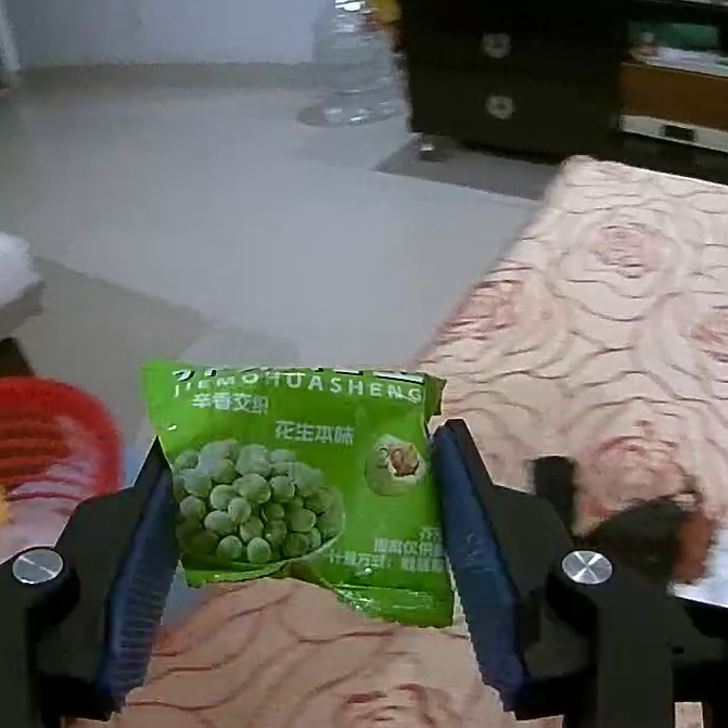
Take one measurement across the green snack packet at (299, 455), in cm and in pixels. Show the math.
Actual size ≈ 3.8 cm
Edge pixels: (294, 577), (303, 369)
Size in the image = √((303 - 294)² + (577 - 369)²) = 208 px
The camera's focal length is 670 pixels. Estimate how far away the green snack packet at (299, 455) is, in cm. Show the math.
Depth = focal length · actual size / size in the image = 670 · 3.8 / 208 = 12.2 cm
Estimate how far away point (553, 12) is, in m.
1.219
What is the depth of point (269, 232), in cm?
143.8
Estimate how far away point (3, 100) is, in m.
3.219
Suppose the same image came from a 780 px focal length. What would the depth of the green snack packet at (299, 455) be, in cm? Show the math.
Depth = focal length · actual size / size in the image = 780 · 3.8 / 208 = 14.2 cm
